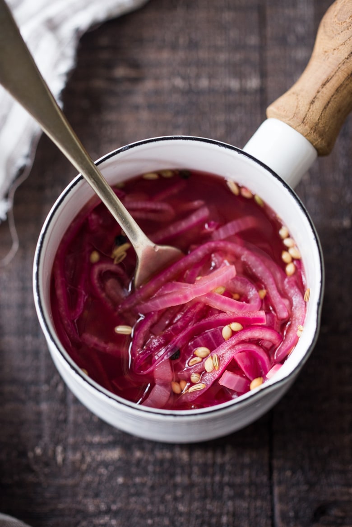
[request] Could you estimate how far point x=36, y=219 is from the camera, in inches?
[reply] Depth: 15.0 inches.
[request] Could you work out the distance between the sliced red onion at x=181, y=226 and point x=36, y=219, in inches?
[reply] That's roughly 3.1 inches.
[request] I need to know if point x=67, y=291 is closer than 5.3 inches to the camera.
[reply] No.
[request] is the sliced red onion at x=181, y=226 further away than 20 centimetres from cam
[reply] Yes.
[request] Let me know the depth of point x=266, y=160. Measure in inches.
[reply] Maybe 11.9 inches.
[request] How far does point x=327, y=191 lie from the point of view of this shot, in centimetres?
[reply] I'd say 38.3 centimetres.
